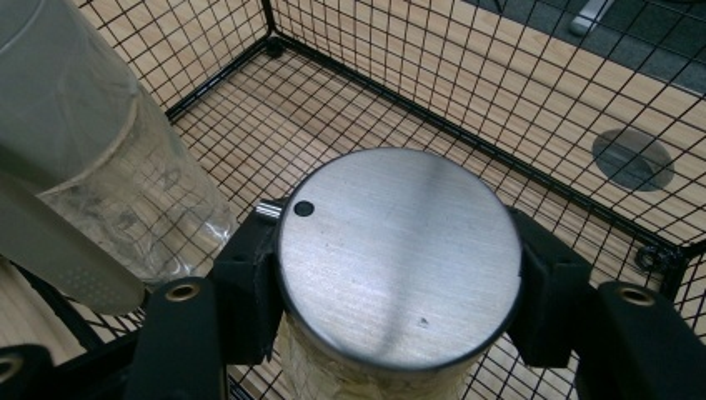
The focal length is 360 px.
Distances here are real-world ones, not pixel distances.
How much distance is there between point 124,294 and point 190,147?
16.4 centimetres

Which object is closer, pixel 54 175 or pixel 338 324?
pixel 338 324

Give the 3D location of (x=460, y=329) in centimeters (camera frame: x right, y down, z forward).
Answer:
(1.9, 2.2, 6.2)

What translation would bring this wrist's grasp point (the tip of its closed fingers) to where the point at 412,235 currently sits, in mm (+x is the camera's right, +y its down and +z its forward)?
(3, 1, -40)

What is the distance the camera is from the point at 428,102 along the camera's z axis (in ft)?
0.824

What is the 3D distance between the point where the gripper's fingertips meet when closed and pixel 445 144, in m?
0.146

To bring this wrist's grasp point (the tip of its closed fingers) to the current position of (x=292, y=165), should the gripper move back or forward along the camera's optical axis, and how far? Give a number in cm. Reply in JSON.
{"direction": "forward", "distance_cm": 12.7}

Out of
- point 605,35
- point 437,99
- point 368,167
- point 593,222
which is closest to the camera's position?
point 368,167

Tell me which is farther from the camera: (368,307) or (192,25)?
(192,25)

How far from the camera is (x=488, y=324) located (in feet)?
0.206

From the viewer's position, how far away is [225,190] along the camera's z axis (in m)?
0.232

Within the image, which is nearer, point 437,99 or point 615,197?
point 615,197

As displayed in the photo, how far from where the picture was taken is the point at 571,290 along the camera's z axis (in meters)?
0.067

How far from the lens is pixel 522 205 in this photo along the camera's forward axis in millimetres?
218

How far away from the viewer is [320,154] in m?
0.242

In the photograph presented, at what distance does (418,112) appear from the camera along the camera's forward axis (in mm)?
252

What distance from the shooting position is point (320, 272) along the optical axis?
0.067 m

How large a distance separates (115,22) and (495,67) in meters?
0.327

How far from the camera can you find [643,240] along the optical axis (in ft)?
0.673

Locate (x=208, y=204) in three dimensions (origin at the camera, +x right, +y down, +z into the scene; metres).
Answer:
(-0.066, 0.002, 0.166)

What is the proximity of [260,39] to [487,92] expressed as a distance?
182 millimetres

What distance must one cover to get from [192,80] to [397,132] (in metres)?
0.156

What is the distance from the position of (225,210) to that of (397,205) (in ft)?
0.445

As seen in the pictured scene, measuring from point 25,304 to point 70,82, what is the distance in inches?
7.43

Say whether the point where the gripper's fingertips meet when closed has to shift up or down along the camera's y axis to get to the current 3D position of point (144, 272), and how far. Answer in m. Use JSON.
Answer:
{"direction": "down", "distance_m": 0.024}

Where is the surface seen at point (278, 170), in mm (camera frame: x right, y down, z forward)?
(-48, -19, 238)

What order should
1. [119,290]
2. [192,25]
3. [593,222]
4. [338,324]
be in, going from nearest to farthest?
[338,324], [119,290], [593,222], [192,25]
